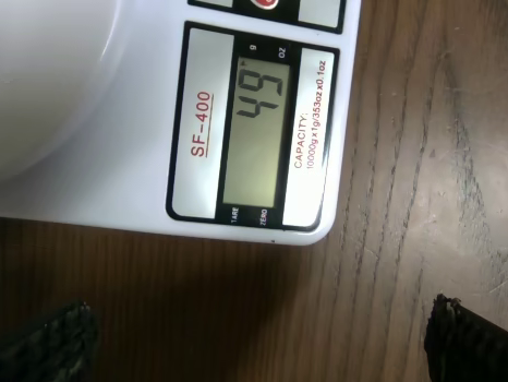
### Compute the distance from the fingertips to the scale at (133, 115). (in centimeters)
7.9 cm from the fingertips.

